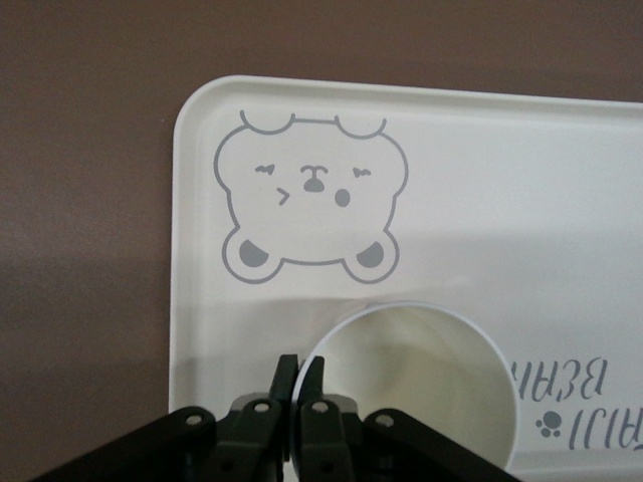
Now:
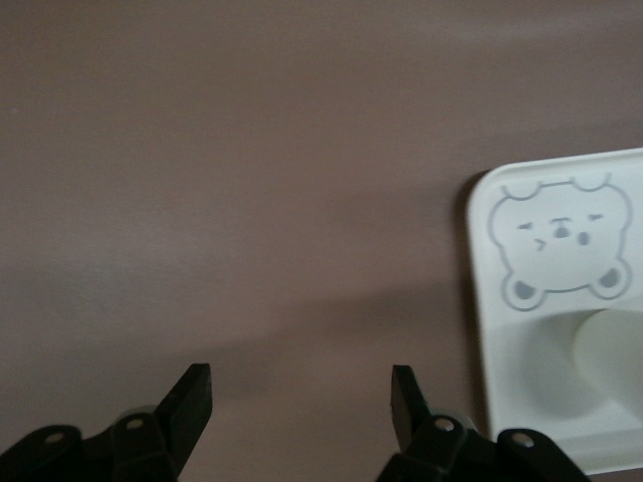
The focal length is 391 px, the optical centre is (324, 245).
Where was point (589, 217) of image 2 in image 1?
[353, 171]
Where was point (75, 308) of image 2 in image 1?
out of view
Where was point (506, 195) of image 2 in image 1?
[245, 123]
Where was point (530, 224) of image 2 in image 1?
[273, 167]
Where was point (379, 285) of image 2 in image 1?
[50, 218]
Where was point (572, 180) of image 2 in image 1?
[336, 119]
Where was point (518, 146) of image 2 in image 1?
[274, 65]
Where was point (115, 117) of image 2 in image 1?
out of view
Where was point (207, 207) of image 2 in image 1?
out of view
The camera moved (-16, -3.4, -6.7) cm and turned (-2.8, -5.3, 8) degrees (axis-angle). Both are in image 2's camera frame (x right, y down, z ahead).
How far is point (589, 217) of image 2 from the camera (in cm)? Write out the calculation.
In image 1: (353, 171)
Lens distortion: small
With the camera's turn undone = (353, 171) rotated by (2.8, 5.3, -8) degrees = (378, 144)
Parallax in x = 378 - 589 = -211 px
Pixels from centre = 378 - 324 = 54 px
Depth = (focal length × move right - pixels from centre × move ahead) / parallax = (391 × (-16) - 54 × (-6.7)) / (-211) = (-6256 - (-361.8)) / (-211) = -5894.2 / (-211) = 27.9 cm
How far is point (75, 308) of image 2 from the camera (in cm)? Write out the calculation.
In image 1: out of view, so can't triangulate
Estimated depth ≈ 26.8 cm
